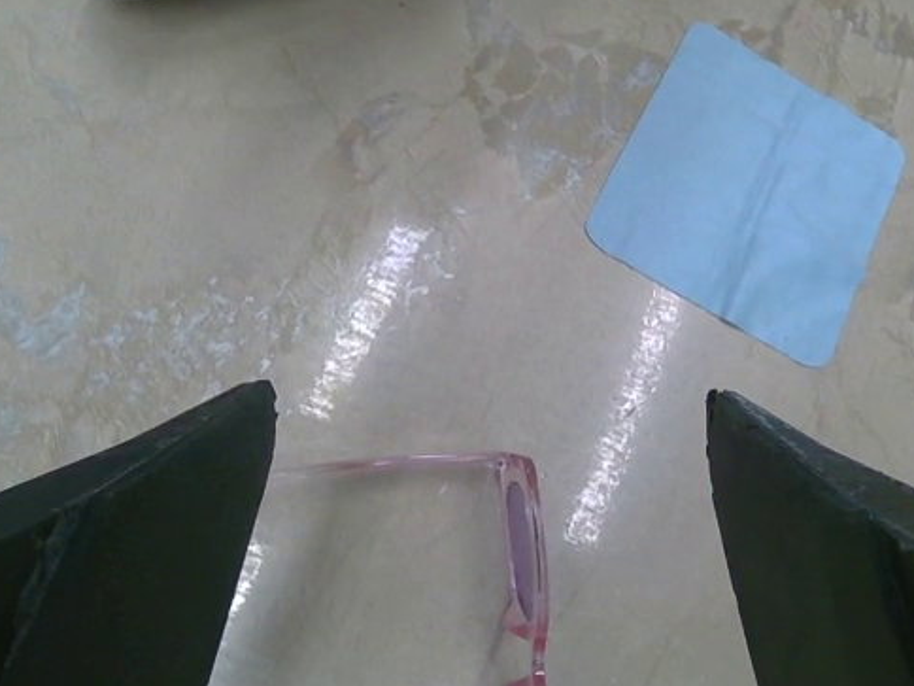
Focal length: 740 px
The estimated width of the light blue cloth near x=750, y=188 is 133 millimeters.
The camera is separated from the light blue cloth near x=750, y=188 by 363 millimeters.
